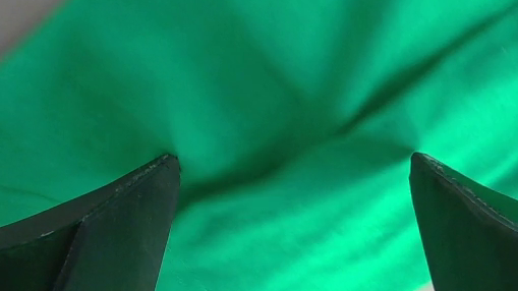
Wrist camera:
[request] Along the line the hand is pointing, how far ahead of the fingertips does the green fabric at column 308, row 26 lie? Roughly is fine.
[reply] 3 cm
